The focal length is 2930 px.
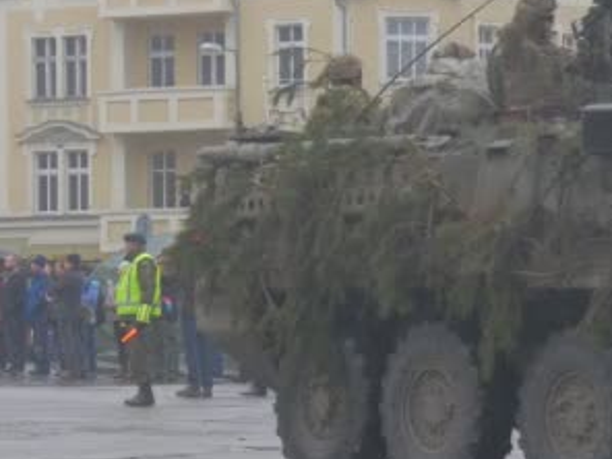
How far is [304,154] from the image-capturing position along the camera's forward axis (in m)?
16.4

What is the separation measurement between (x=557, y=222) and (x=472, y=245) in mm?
502

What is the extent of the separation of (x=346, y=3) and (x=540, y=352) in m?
48.9

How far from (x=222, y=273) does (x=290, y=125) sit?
99 cm

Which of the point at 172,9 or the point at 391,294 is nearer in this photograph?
the point at 391,294

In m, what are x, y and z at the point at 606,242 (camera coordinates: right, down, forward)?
(1.50, 0.07, 14.63)

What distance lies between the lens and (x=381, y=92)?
55.0 ft

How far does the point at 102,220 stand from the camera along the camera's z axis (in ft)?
219

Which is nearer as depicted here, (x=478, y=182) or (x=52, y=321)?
(x=478, y=182)

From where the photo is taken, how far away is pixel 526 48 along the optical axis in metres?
16.1

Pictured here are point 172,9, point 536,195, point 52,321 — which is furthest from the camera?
point 172,9

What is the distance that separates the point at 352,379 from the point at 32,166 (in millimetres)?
52430

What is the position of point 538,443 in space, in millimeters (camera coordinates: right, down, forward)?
(1207, 1111, 15184)

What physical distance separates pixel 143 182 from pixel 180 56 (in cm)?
314

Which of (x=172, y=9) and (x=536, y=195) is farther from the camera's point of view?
(x=172, y=9)

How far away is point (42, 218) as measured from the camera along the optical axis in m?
68.5

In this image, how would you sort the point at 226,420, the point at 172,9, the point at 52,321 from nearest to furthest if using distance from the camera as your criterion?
the point at 226,420
the point at 52,321
the point at 172,9

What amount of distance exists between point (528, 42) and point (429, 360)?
1.84 meters

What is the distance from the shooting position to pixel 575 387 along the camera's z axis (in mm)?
15037

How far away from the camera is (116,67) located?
221 feet

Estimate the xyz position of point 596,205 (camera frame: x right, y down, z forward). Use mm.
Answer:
(1458, -120, 14679)

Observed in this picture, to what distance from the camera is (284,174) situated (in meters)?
16.4

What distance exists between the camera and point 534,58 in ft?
52.6
